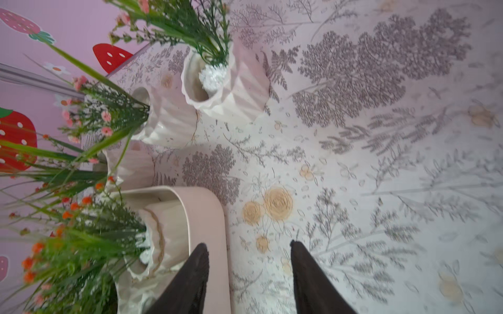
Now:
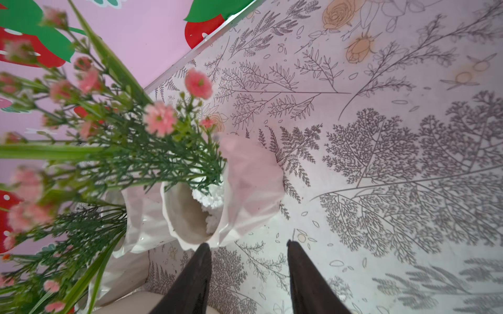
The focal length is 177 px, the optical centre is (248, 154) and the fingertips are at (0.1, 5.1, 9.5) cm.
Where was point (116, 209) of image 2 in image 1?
[140, 106]
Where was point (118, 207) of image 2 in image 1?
[141, 105]
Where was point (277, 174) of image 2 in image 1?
[265, 83]
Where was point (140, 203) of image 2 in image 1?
[160, 99]
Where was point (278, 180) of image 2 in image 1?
[265, 88]
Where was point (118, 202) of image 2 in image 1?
[142, 100]
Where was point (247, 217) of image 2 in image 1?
[242, 88]
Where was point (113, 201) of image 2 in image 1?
[139, 98]
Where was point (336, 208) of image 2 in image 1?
[302, 101]
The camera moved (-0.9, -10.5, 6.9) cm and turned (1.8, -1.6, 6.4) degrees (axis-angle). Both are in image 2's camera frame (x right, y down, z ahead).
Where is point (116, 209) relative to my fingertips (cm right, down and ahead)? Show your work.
In image 1: (140, 106)
Lens distortion: small, but non-square pixels can throw off triangulation
Estimated depth ≈ 20.7 cm
Right of the camera ≈ -15.5 cm
Down from the camera ≈ 6.1 cm
Offset = (right, down, depth) - fingertips = (-15.5, 6.1, 20.7) - (0.1, 5.1, 9.5) = (-15.6, 1.0, 11.2) cm
Would closing now pinch that exact spot? no
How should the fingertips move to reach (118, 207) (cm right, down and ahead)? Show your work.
In image 1: (141, 105)
Lens distortion: small, but non-square pixels can throw off triangulation
Estimated depth ≈ 21.0 cm
Right of the camera ≈ -15.5 cm
Down from the camera ≈ 6.0 cm
Offset = (right, down, depth) - fingertips = (-15.5, 6.0, 21.0) - (0.1, 5.1, 9.5) = (-15.6, 0.9, 11.5) cm
Would closing now pinch that exact spot? no
